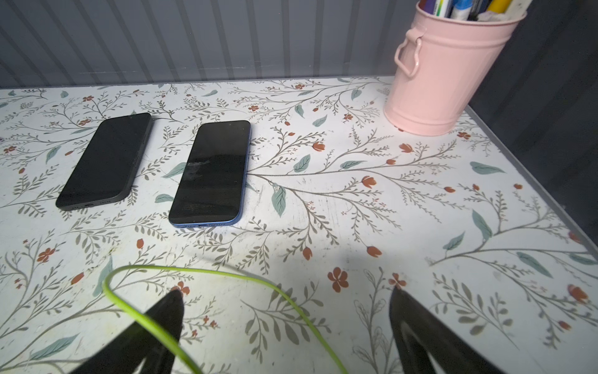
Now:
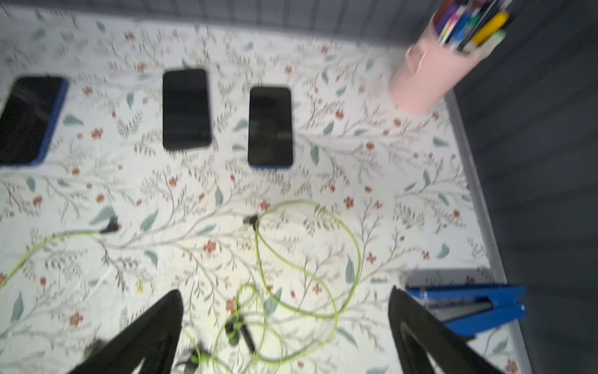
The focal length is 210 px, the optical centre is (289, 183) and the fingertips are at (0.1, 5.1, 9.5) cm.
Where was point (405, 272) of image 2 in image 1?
out of view
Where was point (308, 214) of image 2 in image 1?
[257, 308]
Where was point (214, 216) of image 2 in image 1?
[81, 316]
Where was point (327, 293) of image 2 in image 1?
out of view
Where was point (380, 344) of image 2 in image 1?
out of view
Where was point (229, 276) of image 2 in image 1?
out of view
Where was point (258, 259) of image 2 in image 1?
out of view
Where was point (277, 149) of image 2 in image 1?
[219, 197]
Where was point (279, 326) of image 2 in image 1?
out of view
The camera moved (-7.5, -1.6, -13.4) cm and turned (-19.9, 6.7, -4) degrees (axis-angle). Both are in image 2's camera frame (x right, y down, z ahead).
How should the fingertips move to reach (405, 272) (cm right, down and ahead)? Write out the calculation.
Match in image 1: out of view, so can't triangulate
Depth: about 29.6 cm
Right of the camera: about 16.3 cm
Down from the camera: about 11.7 cm
Offset = (right, down, depth) - fingertips = (16.3, 11.7, 29.6) - (0.1, 5.1, 9.5) = (16.2, 6.6, 20.1) cm
If I closed now, would that point be between the fingertips? no
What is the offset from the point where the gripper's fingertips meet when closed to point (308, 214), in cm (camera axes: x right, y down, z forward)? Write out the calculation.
Match in image 1: (257, 308)
Lens distortion: small
Without the rotation = (257, 308) rotated by (19.9, -6.7, 4) degrees = (231, 222)
Disparity in x = 231 - 308 = -77 px
Pixels from centre = 231 - 289 = -58 px
Depth = (focal length * move right - pixels from centre * move ahead) / disparity = (210 * (-7.5) - (-58) * (-13.4)) / (-77) = (-1575 - 777.2) / (-77) = -2352.2 / (-77) = 30.5 cm
Right of the camera: about 2.7 cm
Down from the camera: about 4.2 cm
Offset = (right, down, depth) - fingertips = (2.7, 4.2, 30.5) - (0.1, 5.1, 9.5) = (2.6, -0.9, 21.0) cm
If I closed now, would that point be between the fingertips? no
